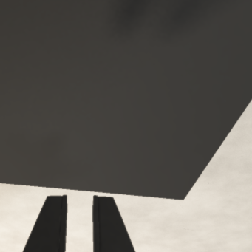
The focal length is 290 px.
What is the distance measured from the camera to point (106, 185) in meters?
0.236

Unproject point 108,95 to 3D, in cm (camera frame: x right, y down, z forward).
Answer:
(-1.1, -1.8, 17.0)

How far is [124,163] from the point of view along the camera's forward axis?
0.217 m

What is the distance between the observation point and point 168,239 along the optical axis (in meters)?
0.389

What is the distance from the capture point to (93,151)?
0.673 ft

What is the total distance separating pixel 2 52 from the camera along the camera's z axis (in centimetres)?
14.2

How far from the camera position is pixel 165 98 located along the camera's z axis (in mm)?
175

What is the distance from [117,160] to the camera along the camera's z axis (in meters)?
0.215

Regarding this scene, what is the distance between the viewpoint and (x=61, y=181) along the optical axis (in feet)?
0.751

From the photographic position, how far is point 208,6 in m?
0.138
